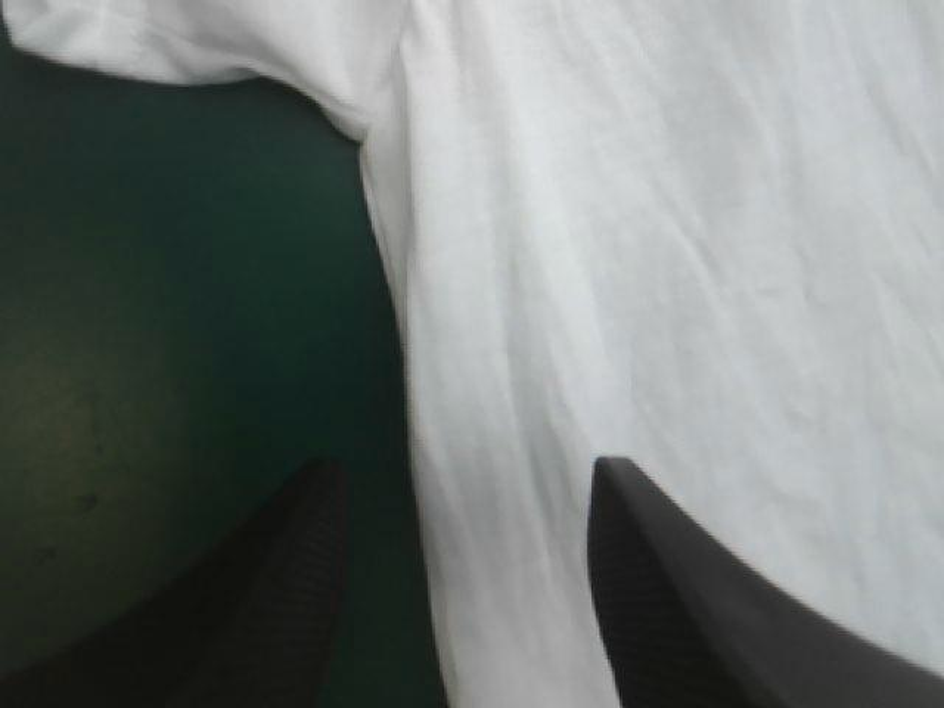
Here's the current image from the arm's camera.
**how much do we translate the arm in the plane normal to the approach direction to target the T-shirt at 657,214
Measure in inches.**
1.5 inches to the right, 1.5 inches up

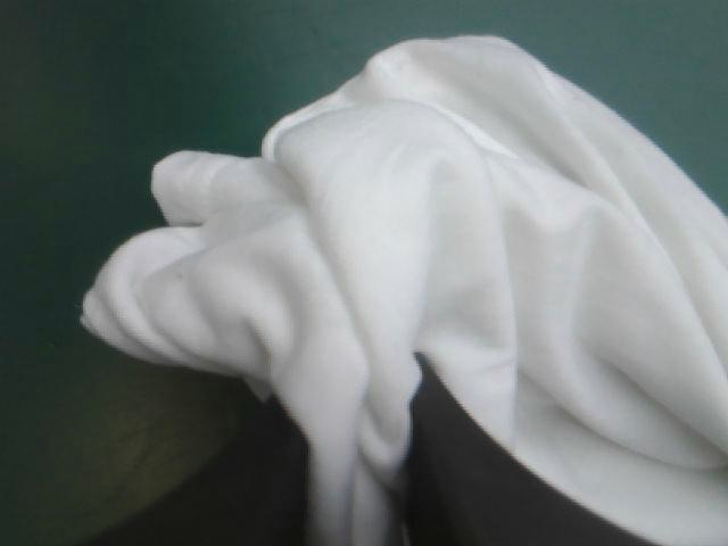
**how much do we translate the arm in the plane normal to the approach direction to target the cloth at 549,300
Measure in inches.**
1.8 inches to the right, 0.4 inches up

